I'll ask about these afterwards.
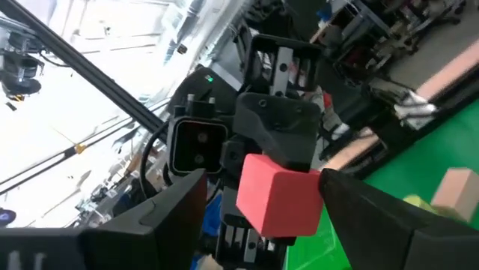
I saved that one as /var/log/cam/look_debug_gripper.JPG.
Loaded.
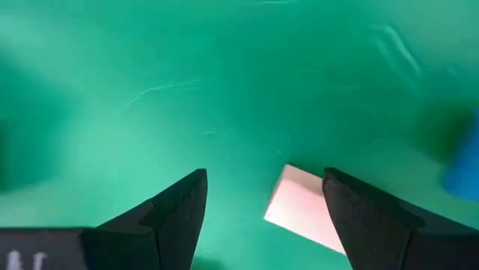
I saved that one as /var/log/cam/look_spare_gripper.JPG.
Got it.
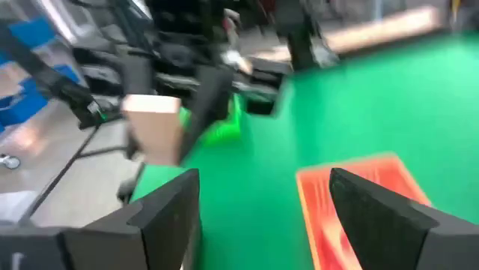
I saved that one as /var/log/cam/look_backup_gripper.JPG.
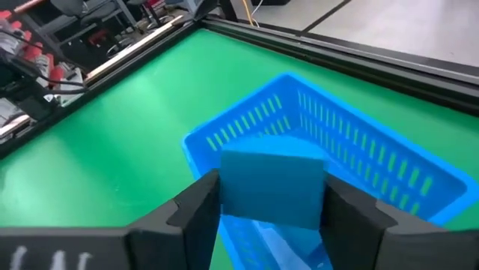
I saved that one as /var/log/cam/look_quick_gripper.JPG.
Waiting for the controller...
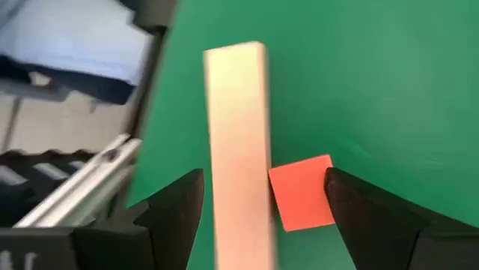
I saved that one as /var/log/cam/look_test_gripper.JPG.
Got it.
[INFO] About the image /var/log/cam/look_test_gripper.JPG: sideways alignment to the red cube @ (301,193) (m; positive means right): 0.017
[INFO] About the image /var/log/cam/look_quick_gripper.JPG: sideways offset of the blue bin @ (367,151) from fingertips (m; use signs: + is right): 0.072
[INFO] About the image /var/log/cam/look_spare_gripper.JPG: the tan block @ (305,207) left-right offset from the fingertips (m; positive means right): 0.022
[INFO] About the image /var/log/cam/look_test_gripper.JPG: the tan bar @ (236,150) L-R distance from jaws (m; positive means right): -0.013
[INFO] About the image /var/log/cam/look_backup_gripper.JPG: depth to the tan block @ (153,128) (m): 0.155
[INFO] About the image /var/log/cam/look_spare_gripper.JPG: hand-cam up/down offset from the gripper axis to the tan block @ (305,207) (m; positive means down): 0.019
